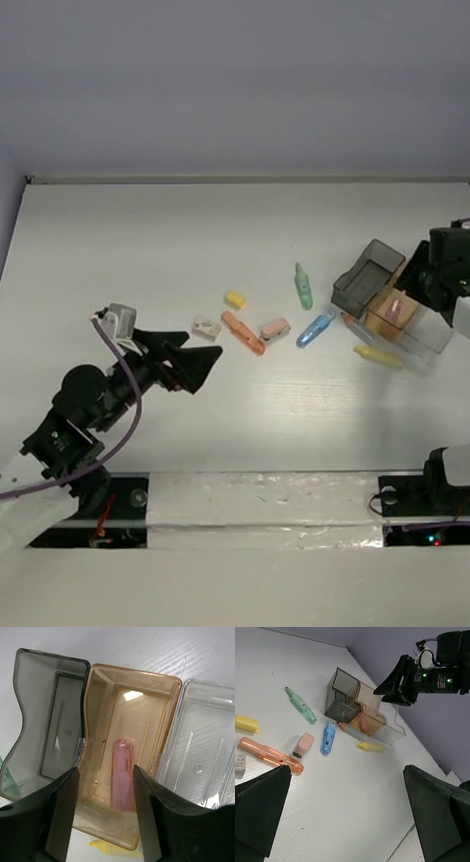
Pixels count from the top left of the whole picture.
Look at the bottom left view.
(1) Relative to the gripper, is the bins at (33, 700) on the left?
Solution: yes
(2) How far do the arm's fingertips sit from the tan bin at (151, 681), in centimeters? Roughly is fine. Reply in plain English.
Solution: The distance separating the tan bin at (151, 681) from the fingertips is 9 cm.
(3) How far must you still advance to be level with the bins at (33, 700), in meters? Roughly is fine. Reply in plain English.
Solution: Only counting the approach direction, the bins at (33, 700) is forward of the fingertip plane by 0.10 m.
